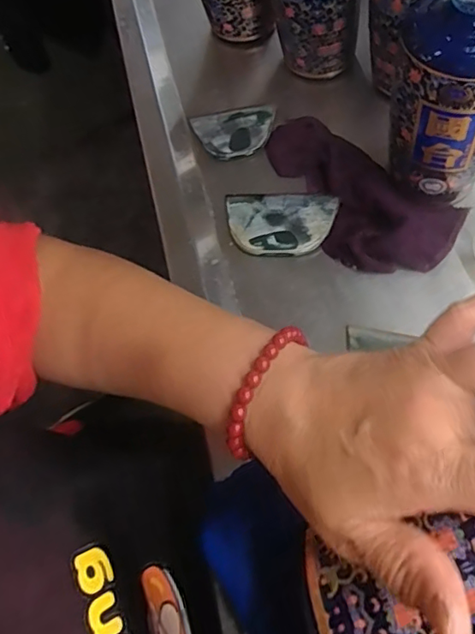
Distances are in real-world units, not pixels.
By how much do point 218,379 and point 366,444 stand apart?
8.1 centimetres

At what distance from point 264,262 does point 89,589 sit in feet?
0.753

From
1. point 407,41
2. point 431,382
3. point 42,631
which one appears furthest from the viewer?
point 407,41

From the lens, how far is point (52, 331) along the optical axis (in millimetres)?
338

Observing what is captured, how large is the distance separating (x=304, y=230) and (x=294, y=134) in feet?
0.339

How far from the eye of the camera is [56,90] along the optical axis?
1.492 metres

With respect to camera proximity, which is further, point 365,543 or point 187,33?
point 187,33

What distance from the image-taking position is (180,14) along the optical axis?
617mm

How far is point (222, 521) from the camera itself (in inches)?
12.96

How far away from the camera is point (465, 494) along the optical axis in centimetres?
19.8

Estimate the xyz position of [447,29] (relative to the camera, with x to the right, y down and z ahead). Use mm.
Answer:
(130, -176, 278)

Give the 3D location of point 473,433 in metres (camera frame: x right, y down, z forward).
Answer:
(0.092, 0.043, 0.205)

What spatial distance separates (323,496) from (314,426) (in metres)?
0.026

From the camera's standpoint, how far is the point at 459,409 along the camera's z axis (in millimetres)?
211

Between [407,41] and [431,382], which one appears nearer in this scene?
[431,382]

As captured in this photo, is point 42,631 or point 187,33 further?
point 187,33

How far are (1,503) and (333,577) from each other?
145mm

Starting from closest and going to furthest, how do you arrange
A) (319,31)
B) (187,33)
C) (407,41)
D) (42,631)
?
(42,631) → (407,41) → (319,31) → (187,33)

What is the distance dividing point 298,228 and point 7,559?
267mm

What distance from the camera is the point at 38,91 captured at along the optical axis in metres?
1.524

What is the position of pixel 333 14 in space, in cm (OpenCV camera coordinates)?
(8.3, -26.5, 40.8)

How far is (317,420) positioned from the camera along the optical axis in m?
0.238

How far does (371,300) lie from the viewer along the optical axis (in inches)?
15.57
